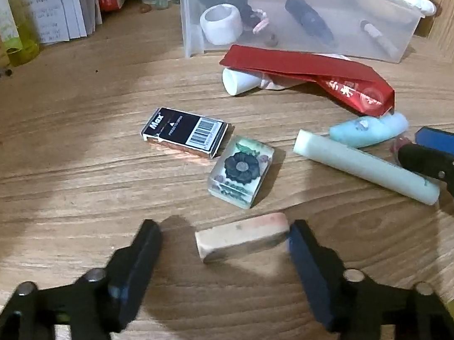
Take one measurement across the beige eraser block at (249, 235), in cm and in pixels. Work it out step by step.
True span ≈ 4.0 cm
Edges: (197, 248), (289, 226)
Span in the image = √((289 - 197)² + (248 - 226)²) = 95 px
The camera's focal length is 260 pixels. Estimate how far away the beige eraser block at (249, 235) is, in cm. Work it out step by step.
Distance = focal length · true span / span in the image = 260 · 4.0 / 95 = 10.9 cm
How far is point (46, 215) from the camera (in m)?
0.127
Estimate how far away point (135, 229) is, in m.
0.127
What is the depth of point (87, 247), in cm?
11.9
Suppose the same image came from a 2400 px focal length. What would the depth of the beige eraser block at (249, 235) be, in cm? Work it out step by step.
Distance = focal length · true span / span in the image = 2400 · 4.0 / 95 = 101.1 cm
